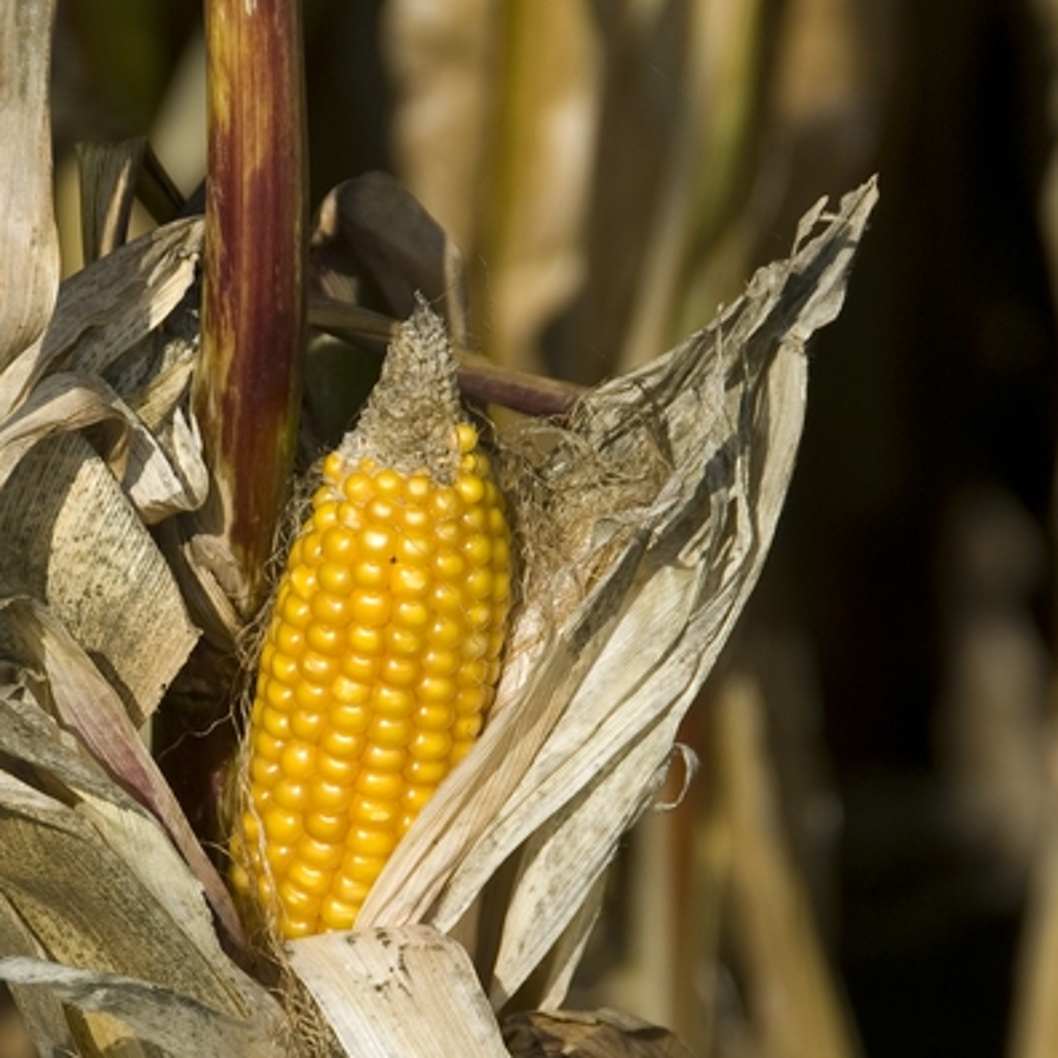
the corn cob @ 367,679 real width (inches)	1.5
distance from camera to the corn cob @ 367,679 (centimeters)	51.8
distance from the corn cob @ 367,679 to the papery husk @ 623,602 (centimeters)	5.7
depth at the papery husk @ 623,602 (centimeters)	54.6
